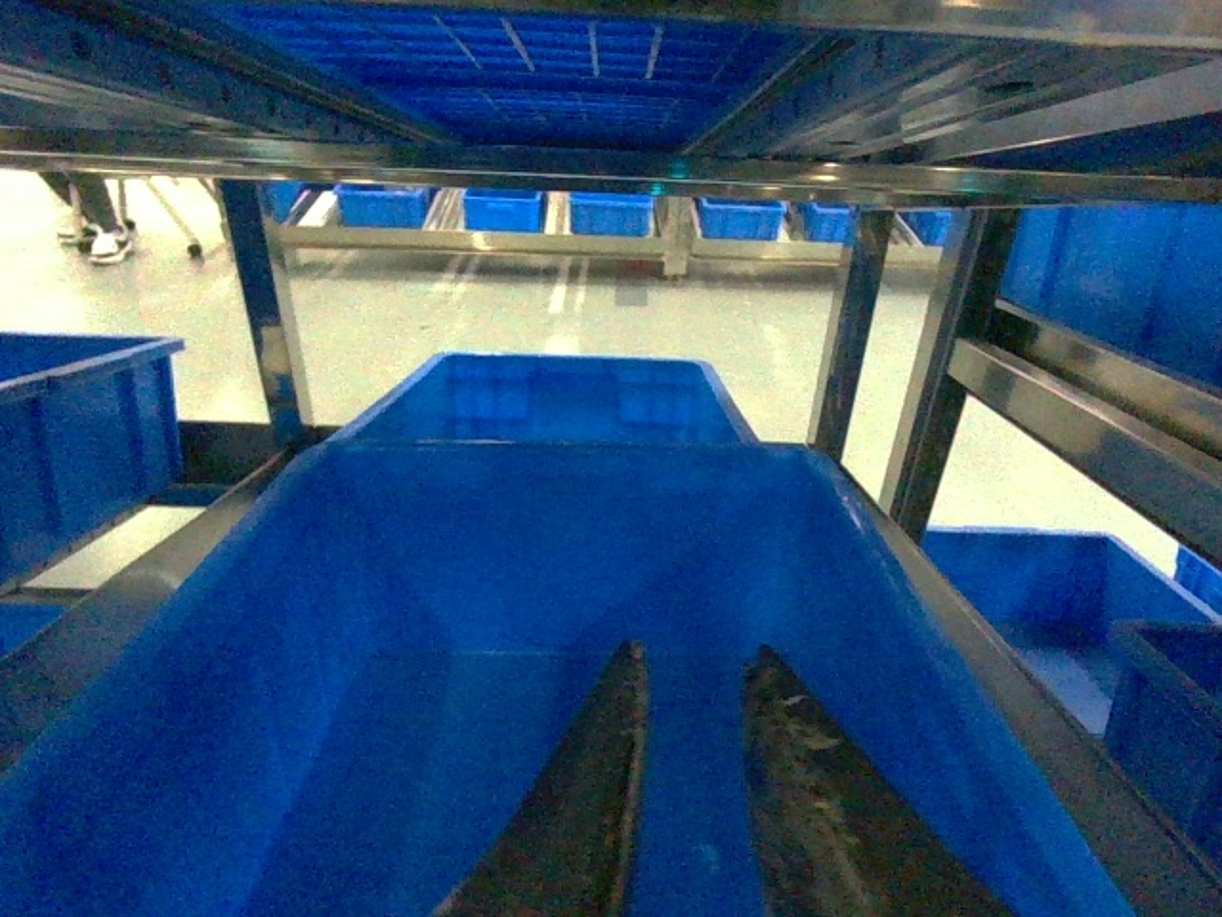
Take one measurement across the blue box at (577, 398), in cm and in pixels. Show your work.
Actual size: about 34.0 cm
Endpoints: (385, 397), (732, 399)
Size in pixels = sqrt((732 - 385)^2 + (399 - 397)^2) = 347 px
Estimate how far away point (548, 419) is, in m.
0.950
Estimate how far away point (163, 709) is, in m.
0.303
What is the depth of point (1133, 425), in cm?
58.2
